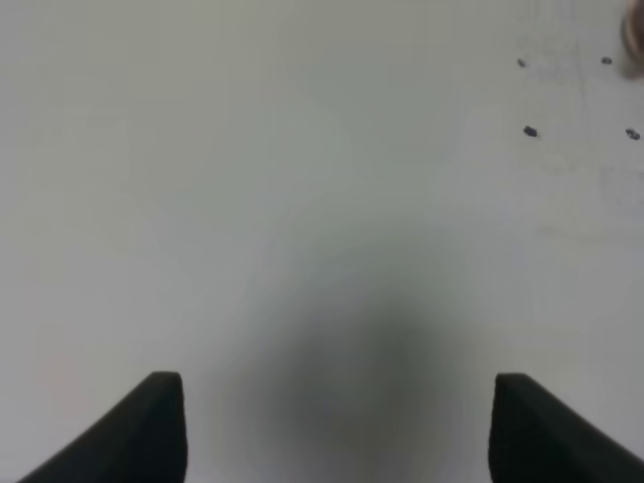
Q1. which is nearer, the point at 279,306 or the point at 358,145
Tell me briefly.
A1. Should be the point at 279,306.

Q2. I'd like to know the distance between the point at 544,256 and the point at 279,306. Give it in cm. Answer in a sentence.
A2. I'd say 16.4 cm.

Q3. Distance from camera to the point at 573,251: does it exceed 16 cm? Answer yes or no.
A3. yes

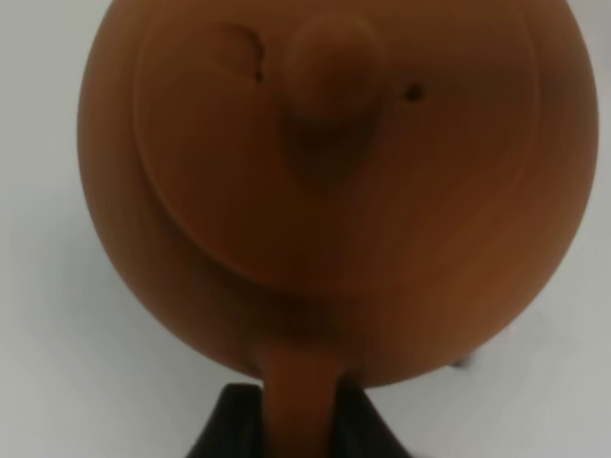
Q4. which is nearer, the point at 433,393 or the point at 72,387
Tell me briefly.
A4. Should be the point at 433,393.

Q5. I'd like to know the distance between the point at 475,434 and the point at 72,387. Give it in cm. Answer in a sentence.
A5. I'd say 16.1 cm.

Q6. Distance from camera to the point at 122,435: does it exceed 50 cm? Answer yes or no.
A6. no

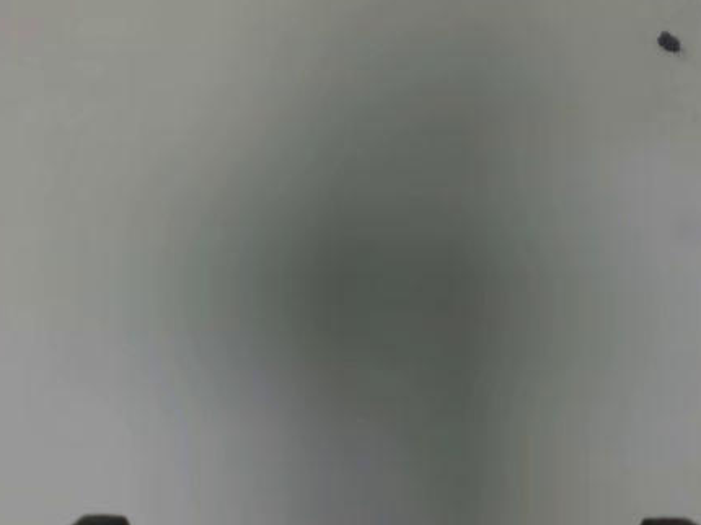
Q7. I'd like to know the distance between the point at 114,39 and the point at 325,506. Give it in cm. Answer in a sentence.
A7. I'd say 18.5 cm.

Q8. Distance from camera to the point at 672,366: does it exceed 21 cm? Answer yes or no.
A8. yes

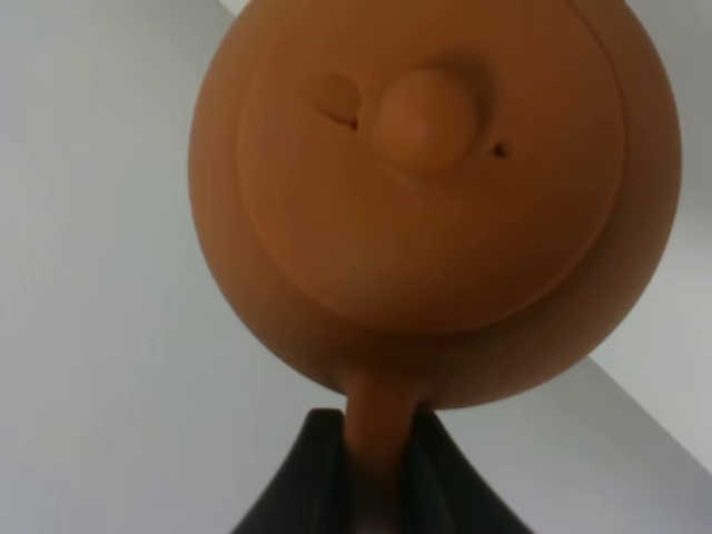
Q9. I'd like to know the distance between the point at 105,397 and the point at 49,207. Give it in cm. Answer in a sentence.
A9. I'd say 13.1 cm.

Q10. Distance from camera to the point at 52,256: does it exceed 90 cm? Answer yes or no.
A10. no

